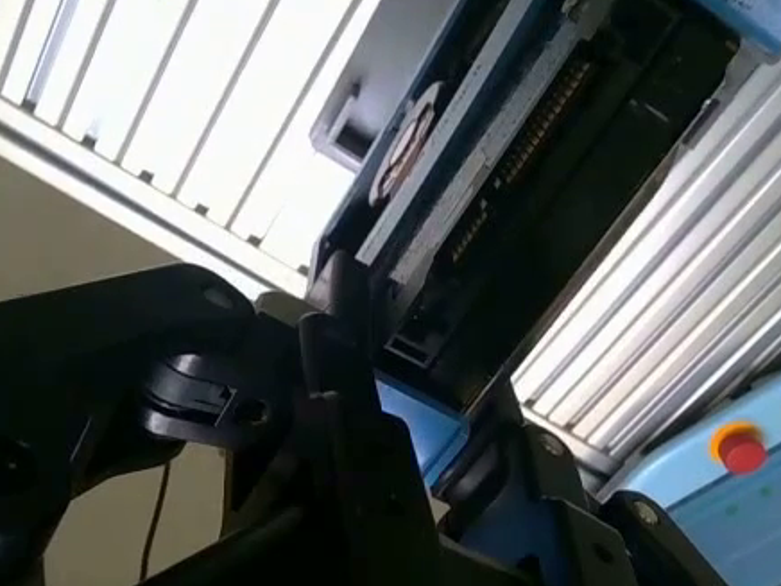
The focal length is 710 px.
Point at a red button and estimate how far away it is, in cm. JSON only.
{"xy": [742, 450], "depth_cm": 48.9}
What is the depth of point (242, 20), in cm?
41.2
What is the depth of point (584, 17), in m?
0.118
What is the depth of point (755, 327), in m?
0.509
